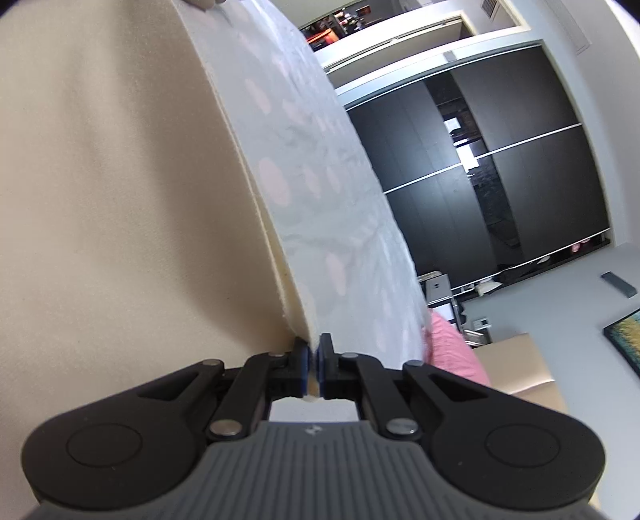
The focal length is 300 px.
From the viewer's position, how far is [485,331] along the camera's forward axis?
5.743 feet

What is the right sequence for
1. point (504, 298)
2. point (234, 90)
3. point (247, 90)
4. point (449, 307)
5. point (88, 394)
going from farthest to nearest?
point (504, 298)
point (449, 307)
point (247, 90)
point (234, 90)
point (88, 394)

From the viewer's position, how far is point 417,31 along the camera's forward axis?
8.494 ft

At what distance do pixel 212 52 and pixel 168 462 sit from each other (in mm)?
492

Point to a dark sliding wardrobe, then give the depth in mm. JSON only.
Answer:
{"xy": [499, 180], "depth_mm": 1897}

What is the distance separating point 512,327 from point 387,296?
1.450m

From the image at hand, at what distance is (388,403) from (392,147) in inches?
91.45

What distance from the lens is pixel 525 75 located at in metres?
1.537

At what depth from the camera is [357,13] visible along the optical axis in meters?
3.105

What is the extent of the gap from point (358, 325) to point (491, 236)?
204.4 cm

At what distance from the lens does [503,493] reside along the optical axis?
0.033 meters

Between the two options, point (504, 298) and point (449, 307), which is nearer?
point (449, 307)

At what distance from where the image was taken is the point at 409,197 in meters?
2.162

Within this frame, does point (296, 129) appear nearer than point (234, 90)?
No

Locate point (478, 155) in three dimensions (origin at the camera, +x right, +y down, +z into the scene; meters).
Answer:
(1.238, -0.871, 1.903)

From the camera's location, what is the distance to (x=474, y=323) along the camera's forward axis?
1894 millimetres

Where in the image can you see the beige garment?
(119, 199)

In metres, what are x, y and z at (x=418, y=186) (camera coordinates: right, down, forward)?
(0.784, -0.638, 2.121)

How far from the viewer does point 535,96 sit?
157.0 centimetres

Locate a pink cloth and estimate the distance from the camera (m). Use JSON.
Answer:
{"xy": [452, 352], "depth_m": 0.921}
